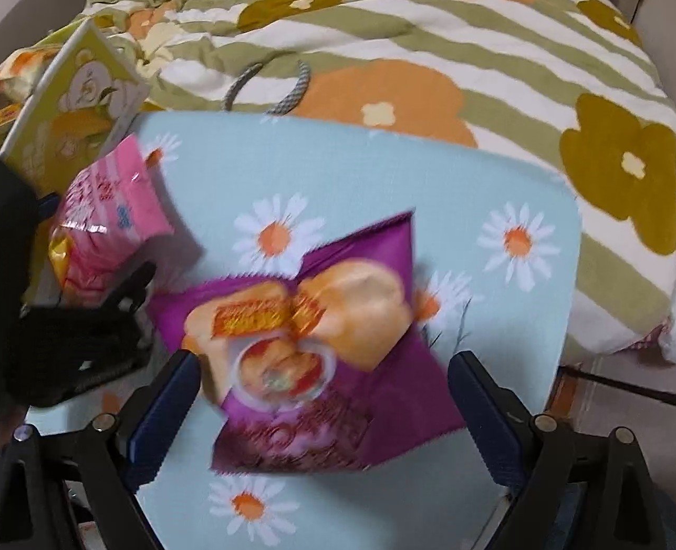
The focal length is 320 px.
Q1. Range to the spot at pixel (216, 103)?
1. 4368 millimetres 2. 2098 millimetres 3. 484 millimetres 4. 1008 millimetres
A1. 3. 484 millimetres

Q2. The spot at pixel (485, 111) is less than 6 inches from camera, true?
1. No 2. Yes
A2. 1. No

